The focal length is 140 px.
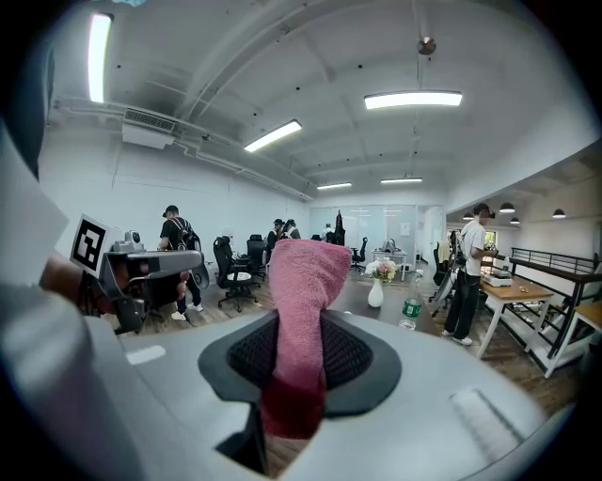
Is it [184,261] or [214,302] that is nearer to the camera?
[184,261]

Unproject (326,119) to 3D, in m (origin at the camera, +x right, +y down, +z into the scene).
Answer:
(0.555, -2.573, 2.427)

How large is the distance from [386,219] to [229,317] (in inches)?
208.73

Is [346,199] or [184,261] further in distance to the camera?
[346,199]

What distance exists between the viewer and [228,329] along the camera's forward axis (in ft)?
0.209

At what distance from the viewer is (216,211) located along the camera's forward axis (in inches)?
120.08

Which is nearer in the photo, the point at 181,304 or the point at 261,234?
the point at 181,304

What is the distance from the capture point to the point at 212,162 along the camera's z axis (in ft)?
8.185

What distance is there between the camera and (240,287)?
2.072 meters

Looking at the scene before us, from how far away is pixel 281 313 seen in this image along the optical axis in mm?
92

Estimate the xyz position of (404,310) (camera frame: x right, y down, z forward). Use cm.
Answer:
(50.9, 33.7, 56.1)

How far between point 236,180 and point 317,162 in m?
2.660

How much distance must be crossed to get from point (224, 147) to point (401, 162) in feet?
15.696

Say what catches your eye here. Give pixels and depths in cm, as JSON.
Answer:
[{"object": "cloth", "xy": [303, 291], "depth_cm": 9.5}]

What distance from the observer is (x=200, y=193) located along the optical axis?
2706 mm

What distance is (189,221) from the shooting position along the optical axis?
2.529m

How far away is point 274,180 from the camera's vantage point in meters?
3.962

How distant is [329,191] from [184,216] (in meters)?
5.125
